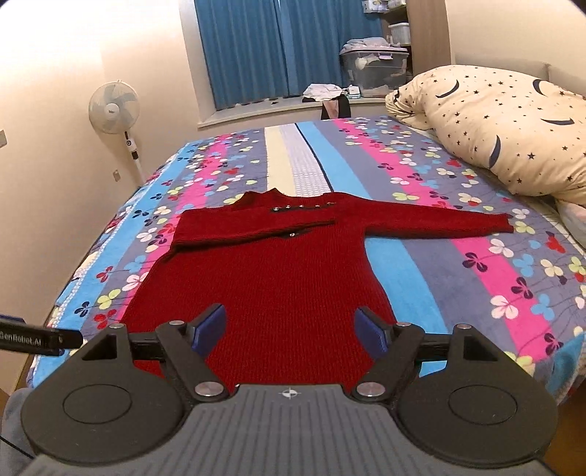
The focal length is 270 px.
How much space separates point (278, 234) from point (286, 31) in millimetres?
2508

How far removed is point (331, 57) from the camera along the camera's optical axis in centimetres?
225.0

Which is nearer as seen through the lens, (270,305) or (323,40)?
(270,305)

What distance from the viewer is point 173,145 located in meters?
2.11

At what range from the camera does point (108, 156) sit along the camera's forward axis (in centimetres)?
183.5

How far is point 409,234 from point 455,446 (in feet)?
1.98

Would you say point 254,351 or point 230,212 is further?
point 230,212

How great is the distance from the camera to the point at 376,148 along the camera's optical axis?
1.13 meters

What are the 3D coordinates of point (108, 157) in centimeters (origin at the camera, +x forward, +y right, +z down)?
(182.5, -150.5, -72.8)

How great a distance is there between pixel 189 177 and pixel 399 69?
78.70 inches

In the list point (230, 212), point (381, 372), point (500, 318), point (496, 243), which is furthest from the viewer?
point (230, 212)

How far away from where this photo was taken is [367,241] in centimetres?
59.5

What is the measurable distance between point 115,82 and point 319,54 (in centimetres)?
189.3

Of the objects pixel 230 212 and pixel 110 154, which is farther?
pixel 110 154

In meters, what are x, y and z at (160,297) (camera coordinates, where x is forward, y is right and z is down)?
(0.513, -0.266, 0.106)

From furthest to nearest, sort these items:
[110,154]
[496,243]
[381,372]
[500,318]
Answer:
[110,154]
[496,243]
[500,318]
[381,372]

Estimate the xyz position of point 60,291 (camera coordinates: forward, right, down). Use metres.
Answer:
(1.212, -1.390, 0.281)

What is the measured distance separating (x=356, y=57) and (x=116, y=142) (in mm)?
2168

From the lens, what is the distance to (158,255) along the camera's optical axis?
26.10 inches

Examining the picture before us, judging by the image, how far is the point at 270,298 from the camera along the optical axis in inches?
19.06

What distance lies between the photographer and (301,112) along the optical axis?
208.1 centimetres

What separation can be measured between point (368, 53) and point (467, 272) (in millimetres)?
2147

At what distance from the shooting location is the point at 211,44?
2111mm
